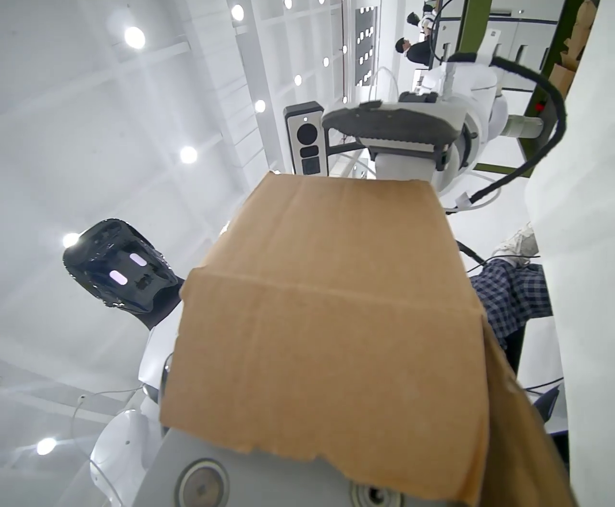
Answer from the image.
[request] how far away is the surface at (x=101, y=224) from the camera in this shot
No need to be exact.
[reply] 45 cm.
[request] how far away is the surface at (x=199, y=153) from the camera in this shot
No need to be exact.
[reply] 385 cm.
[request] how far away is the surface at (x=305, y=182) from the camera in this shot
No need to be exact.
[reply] 9 cm.
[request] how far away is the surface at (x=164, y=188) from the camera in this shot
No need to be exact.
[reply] 354 cm.
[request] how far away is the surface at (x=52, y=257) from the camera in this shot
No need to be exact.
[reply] 224 cm.
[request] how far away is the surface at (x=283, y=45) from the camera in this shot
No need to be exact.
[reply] 416 cm.
